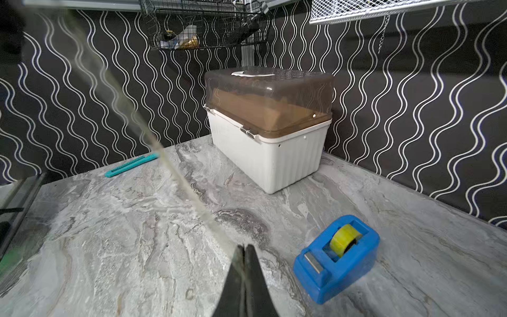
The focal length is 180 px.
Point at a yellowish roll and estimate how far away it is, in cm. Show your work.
Location: (346, 237)
Opposite edges: (333, 251), (354, 228)
Apparent size = √((354 − 333)² + (251 − 228)²) = 31 px
Actual size ≈ 4.0 cm
Distance = focal length × actual size / apparent size = 180 × 4.0 / 31 = 23.2 cm
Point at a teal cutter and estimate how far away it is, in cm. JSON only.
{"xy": [141, 160], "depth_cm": 54.1}
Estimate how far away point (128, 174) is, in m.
0.498
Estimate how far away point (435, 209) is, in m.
0.338
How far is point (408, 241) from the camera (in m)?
0.287
